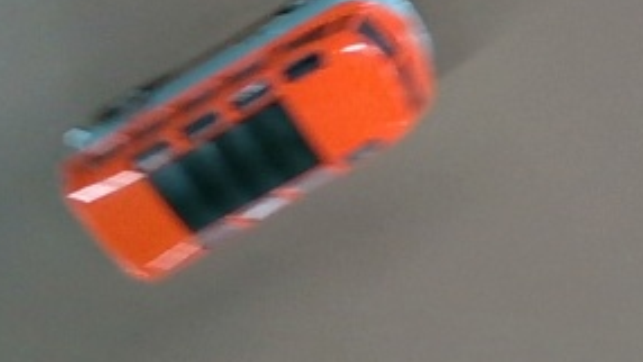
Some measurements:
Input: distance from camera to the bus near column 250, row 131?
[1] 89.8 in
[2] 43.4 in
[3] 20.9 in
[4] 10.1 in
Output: 4
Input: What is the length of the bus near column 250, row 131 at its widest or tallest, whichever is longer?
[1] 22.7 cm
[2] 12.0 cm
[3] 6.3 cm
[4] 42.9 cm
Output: 2
